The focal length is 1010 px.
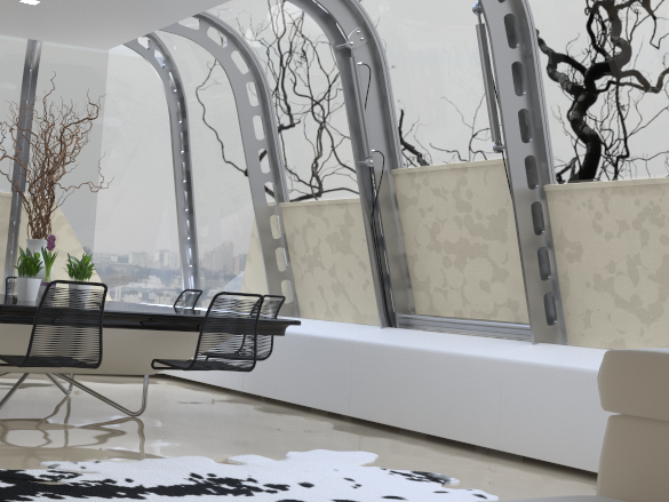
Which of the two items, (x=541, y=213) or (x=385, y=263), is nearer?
(x=541, y=213)

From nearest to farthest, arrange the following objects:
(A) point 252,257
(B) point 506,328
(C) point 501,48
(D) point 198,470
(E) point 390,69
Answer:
(D) point 198,470, (C) point 501,48, (B) point 506,328, (E) point 390,69, (A) point 252,257

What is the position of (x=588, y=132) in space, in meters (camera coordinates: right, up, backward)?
(1.54, 0.72, -6.23)

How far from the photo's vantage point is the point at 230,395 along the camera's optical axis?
354 inches

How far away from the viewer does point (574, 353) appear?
242 inches

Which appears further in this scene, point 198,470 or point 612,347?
point 612,347

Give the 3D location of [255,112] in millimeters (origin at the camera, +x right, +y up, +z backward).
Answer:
(-693, 1213, -8883)

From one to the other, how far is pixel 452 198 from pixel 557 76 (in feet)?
4.10

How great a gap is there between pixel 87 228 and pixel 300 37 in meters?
3.34

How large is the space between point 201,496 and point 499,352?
8.74 ft

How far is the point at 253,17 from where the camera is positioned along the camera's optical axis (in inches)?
327

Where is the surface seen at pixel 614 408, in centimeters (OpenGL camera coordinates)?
(71, -40, -261)

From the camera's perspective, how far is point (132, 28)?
308 inches

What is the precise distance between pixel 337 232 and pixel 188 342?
216 cm

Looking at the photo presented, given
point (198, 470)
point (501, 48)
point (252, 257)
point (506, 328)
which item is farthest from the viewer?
point (252, 257)

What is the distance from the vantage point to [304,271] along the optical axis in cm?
890

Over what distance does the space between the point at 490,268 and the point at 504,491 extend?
84.6 inches

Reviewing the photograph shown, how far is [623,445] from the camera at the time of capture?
2.59 meters

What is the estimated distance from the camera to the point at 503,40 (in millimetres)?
6339

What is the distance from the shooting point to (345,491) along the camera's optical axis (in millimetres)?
4815

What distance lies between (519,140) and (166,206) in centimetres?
492

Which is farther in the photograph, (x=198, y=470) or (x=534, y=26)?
(x=534, y=26)

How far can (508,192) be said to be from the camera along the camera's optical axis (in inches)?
266
